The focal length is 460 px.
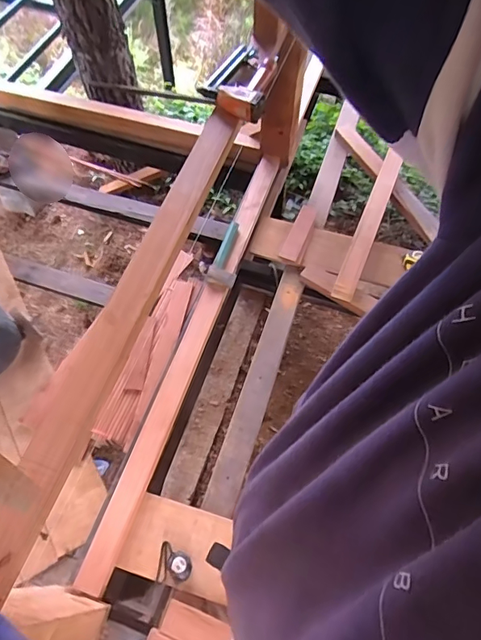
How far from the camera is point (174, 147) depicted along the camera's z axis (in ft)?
7.32

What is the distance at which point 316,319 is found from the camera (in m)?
2.60

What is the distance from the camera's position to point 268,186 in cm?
179.6

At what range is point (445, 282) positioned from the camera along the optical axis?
21.0 cm

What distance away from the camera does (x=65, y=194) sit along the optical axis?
2.08 meters

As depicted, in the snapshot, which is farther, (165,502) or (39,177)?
(39,177)

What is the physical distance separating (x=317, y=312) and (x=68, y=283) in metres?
1.37

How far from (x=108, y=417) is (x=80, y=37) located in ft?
6.79

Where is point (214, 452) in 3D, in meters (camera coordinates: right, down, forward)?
(-0.125, 0.633, 2.223)

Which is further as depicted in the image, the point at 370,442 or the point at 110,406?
the point at 110,406

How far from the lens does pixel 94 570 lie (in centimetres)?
118.7

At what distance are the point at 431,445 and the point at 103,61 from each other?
2824 millimetres

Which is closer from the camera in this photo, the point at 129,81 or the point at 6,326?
the point at 6,326

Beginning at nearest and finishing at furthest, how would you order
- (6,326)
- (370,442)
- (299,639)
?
1. (370,442)
2. (299,639)
3. (6,326)

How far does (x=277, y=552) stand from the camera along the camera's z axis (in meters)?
0.30

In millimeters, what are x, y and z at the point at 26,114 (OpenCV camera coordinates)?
(-1132, -1089, 2419)

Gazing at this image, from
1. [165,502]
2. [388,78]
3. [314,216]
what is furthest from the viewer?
[314,216]

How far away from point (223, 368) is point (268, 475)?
2085 mm

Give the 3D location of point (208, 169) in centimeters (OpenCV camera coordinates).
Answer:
(-7.7, -36.4, 110.8)

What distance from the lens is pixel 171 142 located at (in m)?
2.22

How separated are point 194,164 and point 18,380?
96.9 centimetres

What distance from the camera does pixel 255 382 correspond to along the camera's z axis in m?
1.46

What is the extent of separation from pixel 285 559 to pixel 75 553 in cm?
127.0
